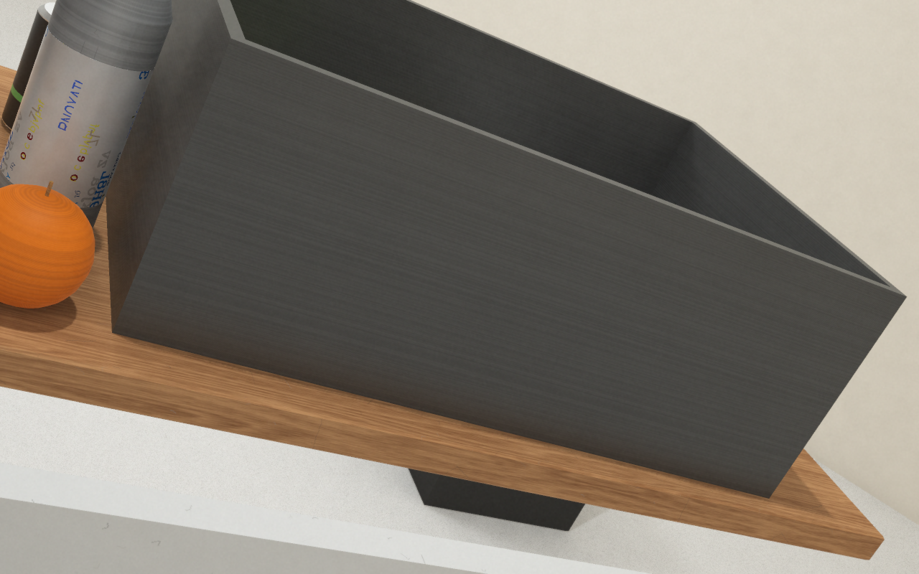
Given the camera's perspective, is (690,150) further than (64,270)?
Yes

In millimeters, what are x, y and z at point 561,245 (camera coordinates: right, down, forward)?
(75, -30, 850)

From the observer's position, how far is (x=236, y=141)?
74.2 cm

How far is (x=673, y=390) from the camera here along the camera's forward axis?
950 mm

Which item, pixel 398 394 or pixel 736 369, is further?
pixel 736 369

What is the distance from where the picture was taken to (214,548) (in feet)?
1.495

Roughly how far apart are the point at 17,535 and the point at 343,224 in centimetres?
40.0

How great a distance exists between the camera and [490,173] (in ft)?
2.637

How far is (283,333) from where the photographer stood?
821 mm

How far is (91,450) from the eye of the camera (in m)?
2.182

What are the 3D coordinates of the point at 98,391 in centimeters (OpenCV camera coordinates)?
(-23.4, 6.7, 74.8)

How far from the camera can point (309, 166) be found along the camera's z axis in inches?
30.07

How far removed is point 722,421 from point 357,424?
334 millimetres

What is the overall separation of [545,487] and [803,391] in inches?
9.77

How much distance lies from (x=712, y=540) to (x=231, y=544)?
9.002 ft

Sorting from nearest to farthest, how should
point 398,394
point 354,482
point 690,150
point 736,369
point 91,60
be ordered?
point 91,60
point 398,394
point 736,369
point 690,150
point 354,482

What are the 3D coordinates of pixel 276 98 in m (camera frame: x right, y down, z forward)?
(-0.116, -0.120, 0.735)

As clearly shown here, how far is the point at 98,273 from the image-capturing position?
0.847 m

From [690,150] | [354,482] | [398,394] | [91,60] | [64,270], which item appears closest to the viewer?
[64,270]

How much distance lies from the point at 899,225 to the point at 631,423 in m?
3.024

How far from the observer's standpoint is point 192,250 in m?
0.770

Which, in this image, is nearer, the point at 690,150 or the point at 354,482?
the point at 690,150

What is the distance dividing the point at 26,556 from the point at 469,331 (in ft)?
1.545
